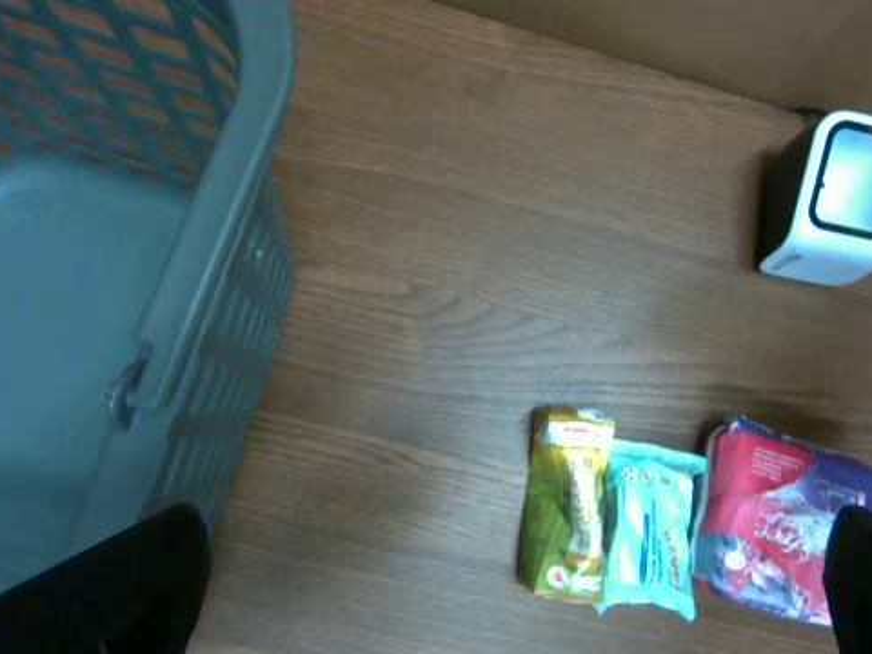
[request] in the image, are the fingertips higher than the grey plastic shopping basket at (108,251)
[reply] no
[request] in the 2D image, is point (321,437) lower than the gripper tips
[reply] no
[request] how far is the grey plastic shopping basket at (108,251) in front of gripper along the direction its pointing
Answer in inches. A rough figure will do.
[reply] 13
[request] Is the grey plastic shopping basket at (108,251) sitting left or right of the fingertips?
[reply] left
